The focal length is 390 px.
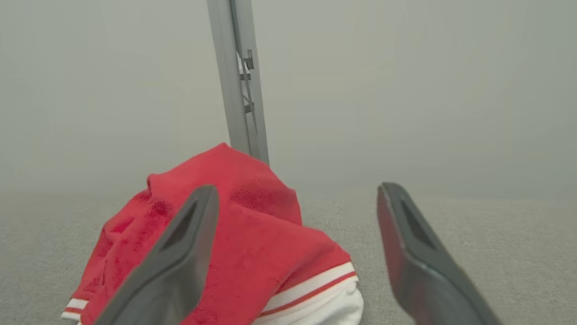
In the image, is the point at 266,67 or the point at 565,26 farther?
the point at 266,67

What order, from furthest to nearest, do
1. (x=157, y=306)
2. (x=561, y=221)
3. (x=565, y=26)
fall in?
(x=565, y=26), (x=561, y=221), (x=157, y=306)

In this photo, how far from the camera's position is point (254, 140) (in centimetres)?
77.2

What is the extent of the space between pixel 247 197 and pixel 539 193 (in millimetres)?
615

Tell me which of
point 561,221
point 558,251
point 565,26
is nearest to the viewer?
point 558,251

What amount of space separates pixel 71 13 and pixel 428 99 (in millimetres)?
670

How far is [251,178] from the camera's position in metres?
0.27

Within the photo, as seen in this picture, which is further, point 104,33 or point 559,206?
point 104,33

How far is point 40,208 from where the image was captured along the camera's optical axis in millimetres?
487

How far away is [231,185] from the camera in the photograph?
25.2 centimetres

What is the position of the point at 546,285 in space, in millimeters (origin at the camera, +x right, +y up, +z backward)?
(195, -93, -291)

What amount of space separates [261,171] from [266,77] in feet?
1.50

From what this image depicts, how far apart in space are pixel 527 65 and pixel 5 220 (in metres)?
0.75

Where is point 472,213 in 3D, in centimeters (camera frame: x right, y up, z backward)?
(19.1, -5.3, -40.4)

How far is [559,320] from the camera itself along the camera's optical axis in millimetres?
258

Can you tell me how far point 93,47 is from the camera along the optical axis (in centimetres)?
74.9

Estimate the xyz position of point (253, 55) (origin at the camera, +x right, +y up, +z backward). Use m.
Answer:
(-0.064, 0.193, -0.706)

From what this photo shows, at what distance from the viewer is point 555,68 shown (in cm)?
59.2

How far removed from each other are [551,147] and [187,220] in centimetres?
71.3

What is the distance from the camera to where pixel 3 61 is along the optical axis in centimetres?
80.1

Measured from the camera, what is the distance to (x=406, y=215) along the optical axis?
92 mm
